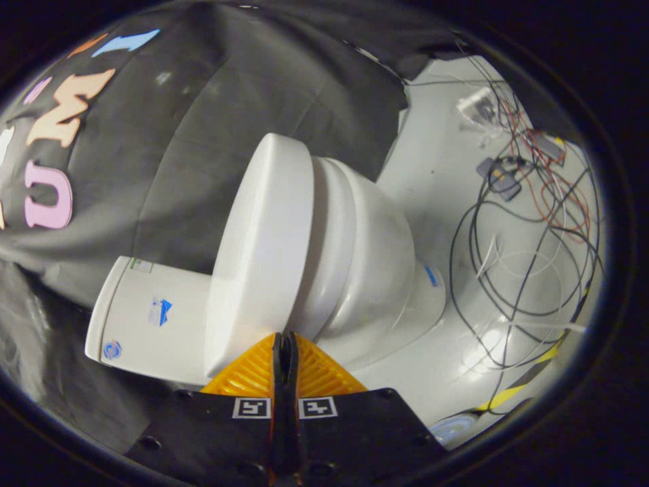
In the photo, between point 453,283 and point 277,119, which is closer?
point 453,283

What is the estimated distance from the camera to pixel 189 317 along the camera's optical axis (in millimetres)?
405

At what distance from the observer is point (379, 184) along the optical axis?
73.5 centimetres

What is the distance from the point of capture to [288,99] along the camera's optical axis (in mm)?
550

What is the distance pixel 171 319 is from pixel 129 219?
16.50 inches

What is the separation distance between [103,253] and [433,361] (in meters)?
1.041

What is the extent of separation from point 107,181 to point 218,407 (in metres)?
0.774

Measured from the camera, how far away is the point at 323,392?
0.077m

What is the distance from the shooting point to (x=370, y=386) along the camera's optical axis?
1.510ft

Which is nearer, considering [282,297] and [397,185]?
[282,297]

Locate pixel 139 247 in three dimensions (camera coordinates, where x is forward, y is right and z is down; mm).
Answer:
(545, -603, 9)

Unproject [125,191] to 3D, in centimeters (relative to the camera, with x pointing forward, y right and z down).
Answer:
(45.5, -59.4, -19.6)

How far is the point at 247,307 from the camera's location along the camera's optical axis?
12.7cm

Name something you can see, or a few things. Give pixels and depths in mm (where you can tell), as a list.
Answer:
- pale floor [438,182]: 534 mm
- black cloth wall [174,135]: 462 mm
- toilet lid [266,250]
- tank [151,321]: 339 mm

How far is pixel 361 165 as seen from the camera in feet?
2.352

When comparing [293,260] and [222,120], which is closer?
[293,260]

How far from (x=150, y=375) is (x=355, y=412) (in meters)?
0.460

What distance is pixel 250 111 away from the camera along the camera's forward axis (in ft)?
1.737
